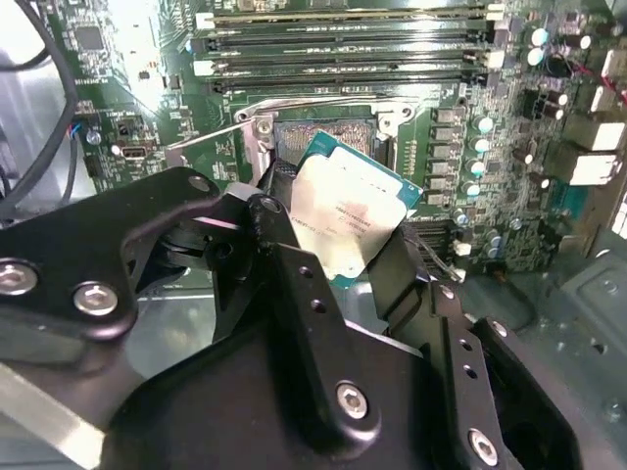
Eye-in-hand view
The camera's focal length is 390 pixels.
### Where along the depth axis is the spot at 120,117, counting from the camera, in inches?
about 8.7 in

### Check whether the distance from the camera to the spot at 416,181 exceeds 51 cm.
no

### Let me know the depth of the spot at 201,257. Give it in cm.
about 10.6 cm

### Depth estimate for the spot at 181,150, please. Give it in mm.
about 231 mm

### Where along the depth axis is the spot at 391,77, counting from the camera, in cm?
about 21.5 cm

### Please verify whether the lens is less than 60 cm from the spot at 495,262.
yes

